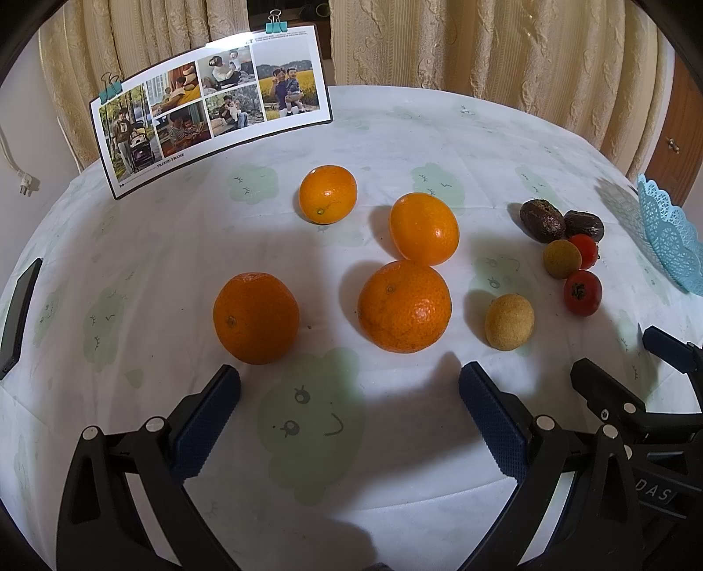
Who is nearer to the camera, the spot at pixel (523, 158) or the spot at pixel (187, 195)?
[A] the spot at pixel (187, 195)
[B] the spot at pixel (523, 158)
A
Who is nearer to the camera, the spot at pixel (341, 212) or the spot at pixel (250, 203)?
[A] the spot at pixel (341, 212)
[B] the spot at pixel (250, 203)
A
Who is nearer to the camera, the spot at pixel (340, 64) or the spot at pixel (211, 248)?
[A] the spot at pixel (211, 248)
[B] the spot at pixel (340, 64)
A
